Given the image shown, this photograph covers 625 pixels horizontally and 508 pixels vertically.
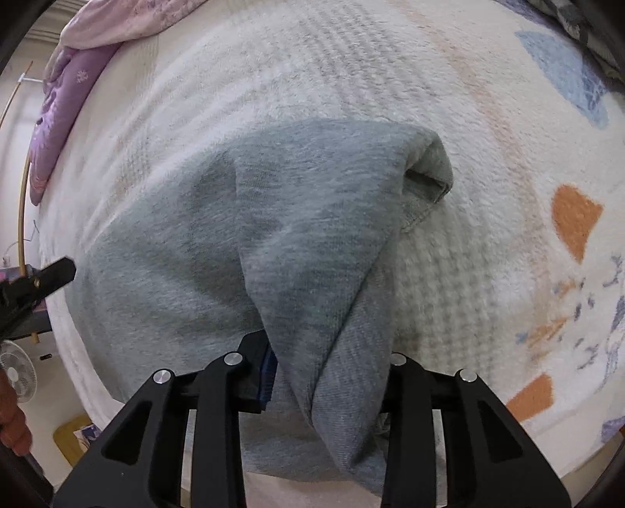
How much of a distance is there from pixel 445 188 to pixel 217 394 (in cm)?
13.9

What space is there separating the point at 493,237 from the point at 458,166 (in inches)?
1.81

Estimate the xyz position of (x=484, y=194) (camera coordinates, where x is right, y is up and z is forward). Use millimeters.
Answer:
(100, 35, 109)

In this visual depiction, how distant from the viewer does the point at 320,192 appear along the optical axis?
0.09 meters

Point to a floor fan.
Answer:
(15, 375)

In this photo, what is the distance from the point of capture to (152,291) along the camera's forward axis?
14.2 centimetres

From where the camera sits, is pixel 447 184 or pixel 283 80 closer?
pixel 447 184

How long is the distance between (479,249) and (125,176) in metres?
0.34

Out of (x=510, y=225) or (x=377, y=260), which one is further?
(x=510, y=225)

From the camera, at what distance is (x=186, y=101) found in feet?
0.57

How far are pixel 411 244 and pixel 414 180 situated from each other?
3.5cm

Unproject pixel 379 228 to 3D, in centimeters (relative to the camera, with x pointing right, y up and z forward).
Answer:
(2.4, 0.9, 8.4)

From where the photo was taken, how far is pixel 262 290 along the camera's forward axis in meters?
0.09

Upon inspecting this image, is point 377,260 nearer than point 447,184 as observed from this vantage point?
Yes

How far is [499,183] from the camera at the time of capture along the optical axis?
0.346ft

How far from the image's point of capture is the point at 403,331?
0.13 metres

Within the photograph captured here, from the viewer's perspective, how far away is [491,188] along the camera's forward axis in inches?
4.24

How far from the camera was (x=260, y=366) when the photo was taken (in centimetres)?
8.8
